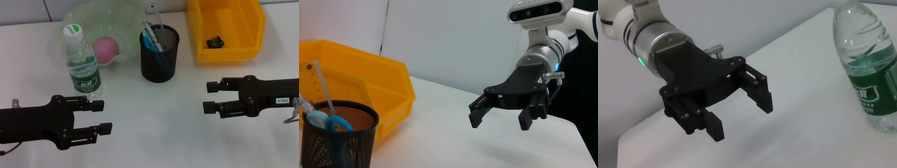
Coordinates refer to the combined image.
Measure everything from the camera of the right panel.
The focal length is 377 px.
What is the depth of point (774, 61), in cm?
80.7
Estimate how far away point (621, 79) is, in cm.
83.1
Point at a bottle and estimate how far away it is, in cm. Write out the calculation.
Pixel: (873, 66)
Endpoints: (843, 66), (894, 45)
Apparent size = sqrt((894 - 843)**2 + (66 - 45)**2) = 55 px
Actual size ~ 5.9 cm
Depth = focal length * actual size / apparent size = 377 * 5.9 / 55 = 40.4 cm
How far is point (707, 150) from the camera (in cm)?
58.7
